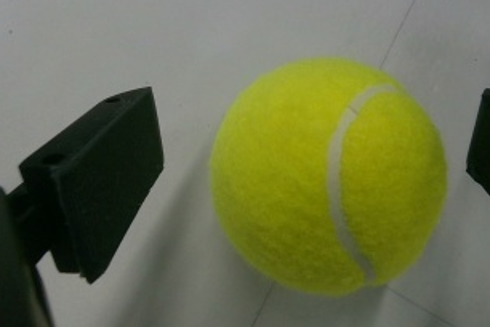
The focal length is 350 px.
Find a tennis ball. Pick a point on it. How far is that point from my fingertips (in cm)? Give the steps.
Where the fingertips would meet: pixel (308, 119), depth ≈ 10.8 cm
Tennis ball: pixel (329, 165), depth ≈ 7.2 cm
Ahead = object depth - fingertip depth = 7.2 - 10.8 = -3.6 cm
Right of the fingertips ≈ 0.3 cm
Down from the fingertips ≈ 1.1 cm
Straight-line distance = sqrt(ahead^2 + right^2 + down^2) = sqrt((-3.6)^2 + 0.3^2 + 1.1^2) = 3.8 cm
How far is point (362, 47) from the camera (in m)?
0.169
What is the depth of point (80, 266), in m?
0.067
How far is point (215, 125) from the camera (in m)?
0.139
